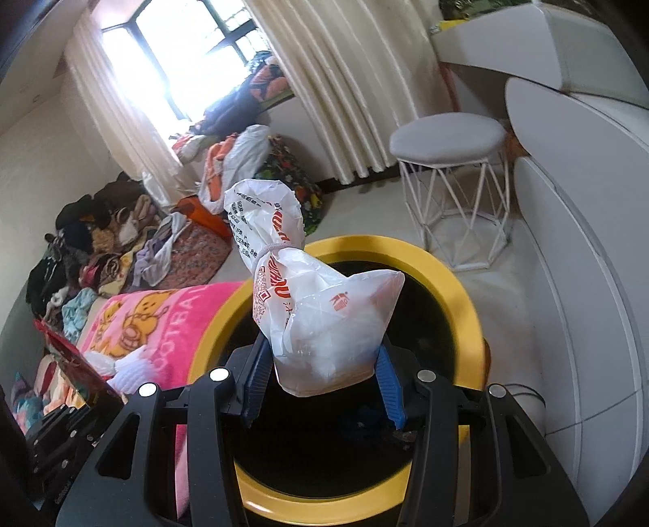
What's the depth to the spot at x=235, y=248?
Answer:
Roughly 159.7 cm
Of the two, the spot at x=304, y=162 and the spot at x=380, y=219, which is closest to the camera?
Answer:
The spot at x=380, y=219
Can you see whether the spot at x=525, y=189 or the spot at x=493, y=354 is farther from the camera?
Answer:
The spot at x=493, y=354
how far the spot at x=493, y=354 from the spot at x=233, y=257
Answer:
Roughly 144.4 cm
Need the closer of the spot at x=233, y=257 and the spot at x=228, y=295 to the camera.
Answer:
The spot at x=228, y=295
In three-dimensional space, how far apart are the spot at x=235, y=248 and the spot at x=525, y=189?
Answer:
Roughly 158.5 cm
